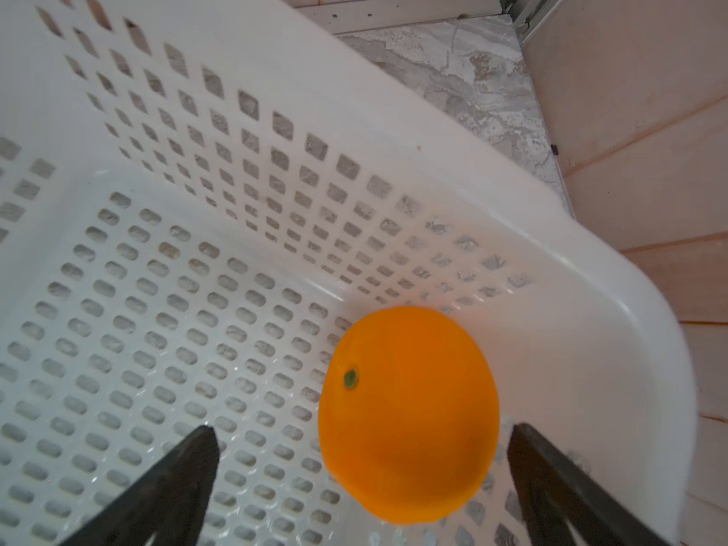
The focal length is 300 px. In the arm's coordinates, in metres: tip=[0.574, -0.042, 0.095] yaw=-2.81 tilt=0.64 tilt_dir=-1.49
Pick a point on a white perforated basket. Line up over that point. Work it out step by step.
White perforated basket: pixel (609, 283)
Going straight down, the gripper lands at: (343, 388)
Offset right in the image ≈ 0.068 m
Offset up in the image ≈ 0.046 m
Image right, in the arm's axes = (cos(yaw), sin(yaw)) = (cos(-2.81), sin(-2.81)) = (-0.946, -0.326)
Image up, in the arm's axes = (-sin(yaw), cos(yaw)) = (0.326, -0.946)
Move = offset right × image right + offset up × image up = 0.068 × (-0.946, -0.326) + 0.046 × (0.326, -0.946) = (-0.049, -0.066) m
New position = tip + move = (0.574, -0.042) + (-0.049, -0.066) = (0.525, -0.108) m
Length of the move = √((-0.049)² + (-0.066)²) = 0.082 m
Lined up before the move (within 0.02 m)? 0.082 ≥ 0.02, so no
